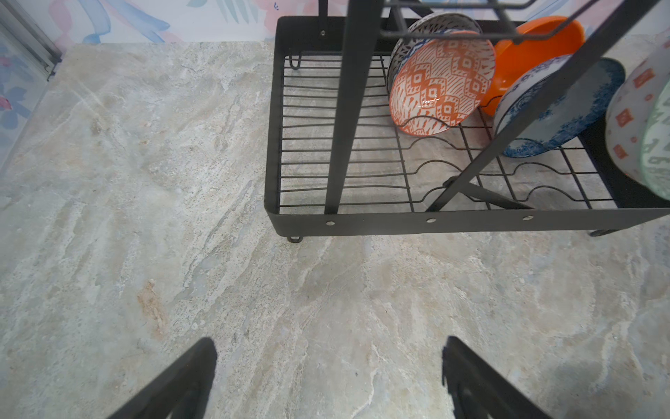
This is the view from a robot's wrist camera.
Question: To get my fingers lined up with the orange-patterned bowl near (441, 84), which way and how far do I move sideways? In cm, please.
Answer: Right 14.8 cm.

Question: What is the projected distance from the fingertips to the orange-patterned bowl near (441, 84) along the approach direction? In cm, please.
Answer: Approx. 28.7 cm.

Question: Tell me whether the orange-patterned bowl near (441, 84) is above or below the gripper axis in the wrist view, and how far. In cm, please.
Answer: Up 9.1 cm.

